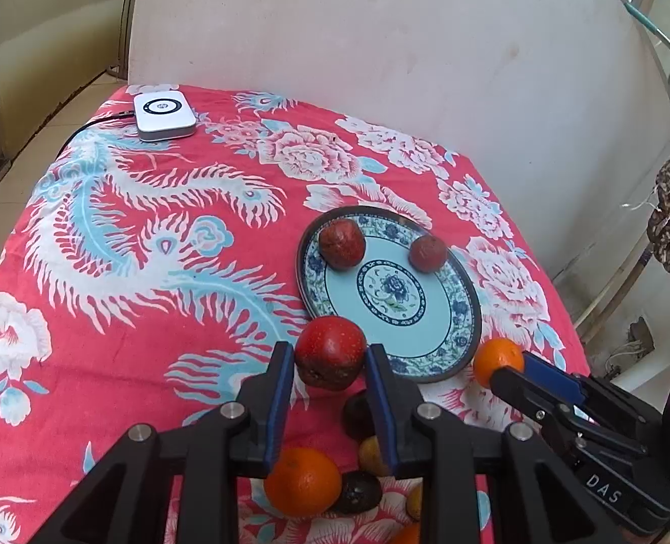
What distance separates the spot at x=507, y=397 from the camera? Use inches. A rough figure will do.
6 in
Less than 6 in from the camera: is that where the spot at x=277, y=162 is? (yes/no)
no
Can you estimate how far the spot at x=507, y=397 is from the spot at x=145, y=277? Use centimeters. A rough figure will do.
22 cm
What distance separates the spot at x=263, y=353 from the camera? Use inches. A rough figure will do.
6 in
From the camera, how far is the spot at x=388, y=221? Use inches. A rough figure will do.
10 in
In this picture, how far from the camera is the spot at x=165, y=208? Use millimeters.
197 mm
